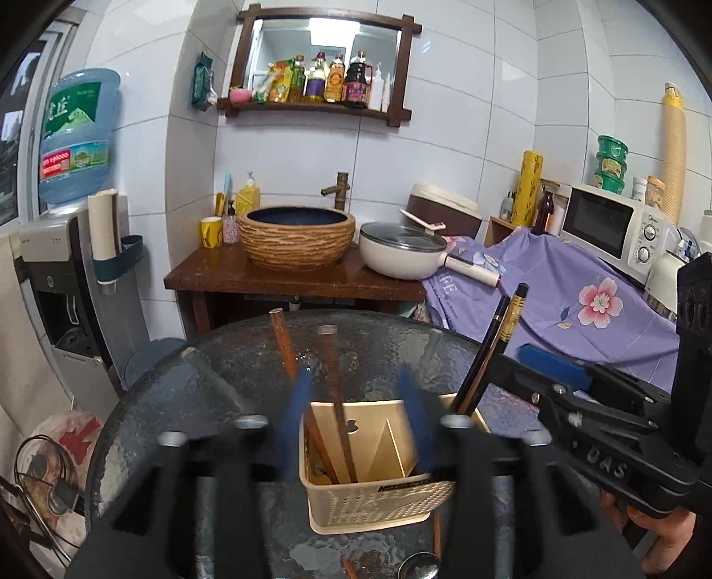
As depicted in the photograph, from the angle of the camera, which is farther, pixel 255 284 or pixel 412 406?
pixel 255 284

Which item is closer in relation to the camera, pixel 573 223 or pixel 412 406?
pixel 412 406

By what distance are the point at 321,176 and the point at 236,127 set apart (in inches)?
16.98

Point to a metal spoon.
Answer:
(421, 568)

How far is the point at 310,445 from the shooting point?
0.587 ft

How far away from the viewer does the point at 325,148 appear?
98.1 centimetres

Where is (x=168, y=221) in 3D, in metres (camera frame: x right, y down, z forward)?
(-0.571, -0.238, 0.667)

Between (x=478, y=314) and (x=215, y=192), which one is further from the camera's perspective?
(x=215, y=192)

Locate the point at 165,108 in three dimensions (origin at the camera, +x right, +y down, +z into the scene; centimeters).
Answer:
(-54.4, -54.8, 48.8)

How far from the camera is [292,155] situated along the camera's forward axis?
0.974m

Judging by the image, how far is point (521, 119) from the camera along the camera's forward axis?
956mm

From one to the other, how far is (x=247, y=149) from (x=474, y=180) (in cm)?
101.5

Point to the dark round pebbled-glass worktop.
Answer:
(223,370)

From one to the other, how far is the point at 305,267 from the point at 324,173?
492 mm

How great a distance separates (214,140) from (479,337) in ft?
4.009

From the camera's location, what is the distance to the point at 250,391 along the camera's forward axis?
383mm

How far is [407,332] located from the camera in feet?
1.940

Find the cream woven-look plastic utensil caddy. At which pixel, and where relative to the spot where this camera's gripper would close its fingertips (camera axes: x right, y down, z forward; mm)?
[370, 499], offset (10, 105, 24)

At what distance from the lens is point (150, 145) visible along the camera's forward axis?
1.746 ft

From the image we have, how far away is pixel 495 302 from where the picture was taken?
2.462 ft
